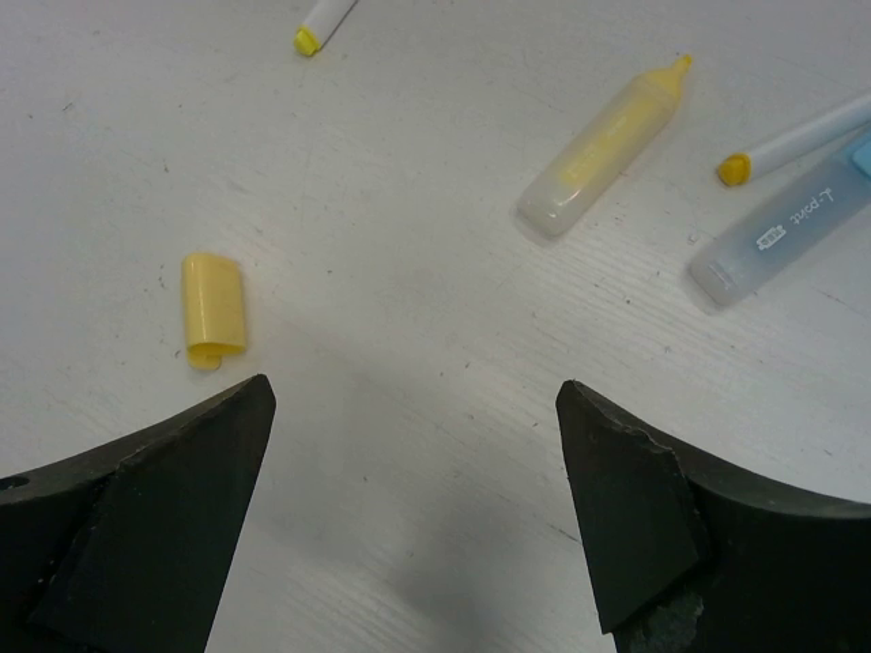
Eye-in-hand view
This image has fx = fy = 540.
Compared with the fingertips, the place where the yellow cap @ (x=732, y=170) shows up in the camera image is higher.
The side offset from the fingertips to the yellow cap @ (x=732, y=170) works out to 0.13 metres right.
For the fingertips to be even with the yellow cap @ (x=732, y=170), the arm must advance 0.11 metres.
